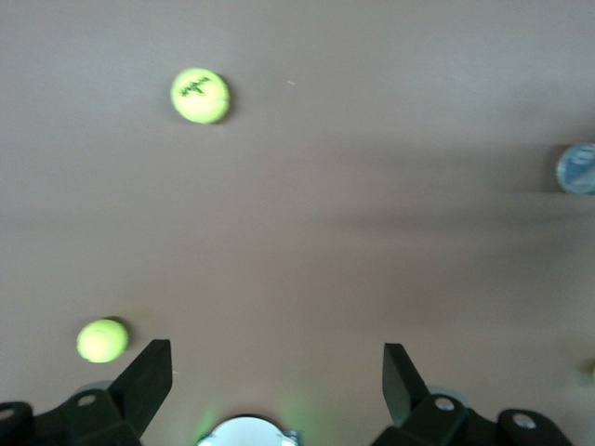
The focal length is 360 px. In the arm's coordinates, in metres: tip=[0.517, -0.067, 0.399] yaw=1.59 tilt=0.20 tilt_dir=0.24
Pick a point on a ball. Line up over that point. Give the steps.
Ball: at (199, 92)
Where the gripper would land: (281, 194)
Offset right in the picture ≈ -0.097 m
Offset up in the picture ≈ 0.146 m
Picture right, in the arm's axes = (cos(yaw), sin(yaw)) = (cos(1.59), sin(1.59)) = (-0.019, 1.000)
Picture up, in the arm's axes = (-sin(yaw), cos(yaw)) = (-1.000, -0.019)
Move = offset right × picture right + offset up × picture up = -0.097 × (-0.019, 1.000) + 0.146 × (-1.000, -0.019) = (-0.144, -0.100) m
New position = tip + move = (0.517, -0.067) + (-0.144, -0.100) = (0.373, -0.167) m
Distance to move = √((-0.144)² + (-0.100)²) = 0.175 m
Lined up already (within 0.02 m)? 0.175 ≥ 0.02, so no
